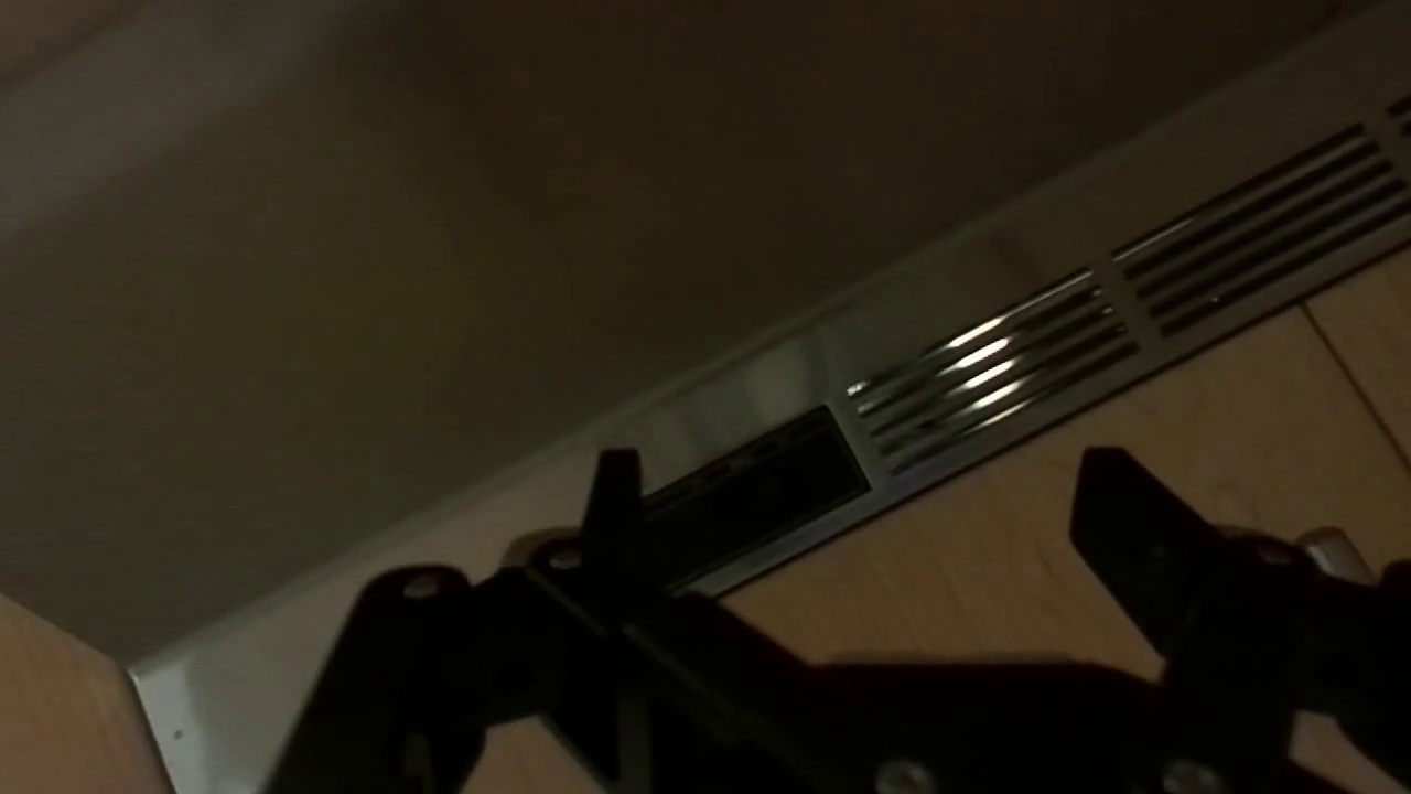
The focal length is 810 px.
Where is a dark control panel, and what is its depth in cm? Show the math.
Position in the image: (767, 486)
Edges: (727, 453), (772, 540)
Apparent span = √((772 - 727)² + (540 - 453)²) = 98 px
Actual span ≈ 3.1 cm
Distance from the camera = focal length × actual span / apparent span = 810 × 3.1 / 98 = 25.6 cm
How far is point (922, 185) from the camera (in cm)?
24.0
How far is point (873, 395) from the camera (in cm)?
25.5
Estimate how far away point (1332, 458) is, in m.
0.237
